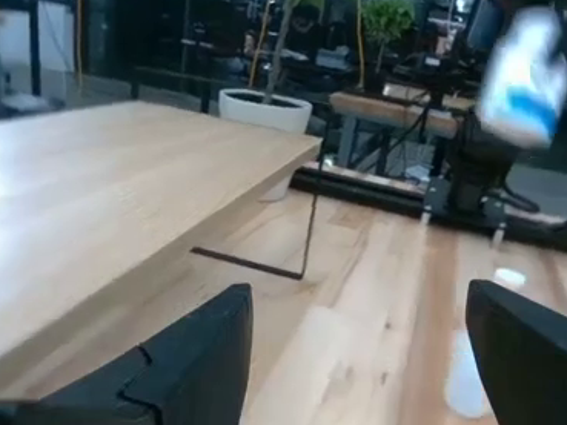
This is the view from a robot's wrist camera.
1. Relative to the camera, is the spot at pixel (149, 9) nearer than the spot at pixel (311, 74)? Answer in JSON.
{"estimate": false}
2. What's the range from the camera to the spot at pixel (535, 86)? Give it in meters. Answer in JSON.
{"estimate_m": 0.34}
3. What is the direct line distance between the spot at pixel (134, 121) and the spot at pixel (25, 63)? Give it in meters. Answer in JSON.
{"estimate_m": 3.58}
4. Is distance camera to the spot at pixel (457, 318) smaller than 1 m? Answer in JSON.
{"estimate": true}
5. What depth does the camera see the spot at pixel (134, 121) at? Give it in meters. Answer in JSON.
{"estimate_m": 0.42}
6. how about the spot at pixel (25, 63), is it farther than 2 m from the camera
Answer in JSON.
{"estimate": true}
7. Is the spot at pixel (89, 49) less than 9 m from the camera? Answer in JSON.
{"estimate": true}
